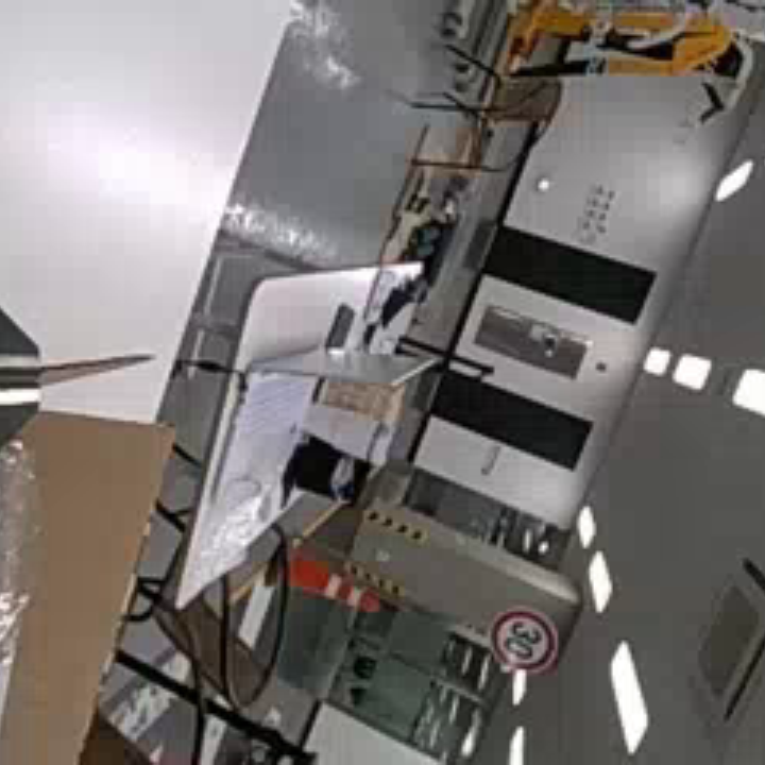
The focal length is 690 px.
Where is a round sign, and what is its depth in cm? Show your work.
Location: (524, 635)
Edges: (492, 640), (556, 640)
Span in the image = 556 - 492 = 64 px
Real span ≈ 42.2 cm
Distance from the camera = focal length × real span / span in the image = 690 × 42.2 / 64 = 455.0 cm
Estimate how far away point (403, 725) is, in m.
10.545
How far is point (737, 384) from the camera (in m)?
5.454
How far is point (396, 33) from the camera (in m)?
3.326
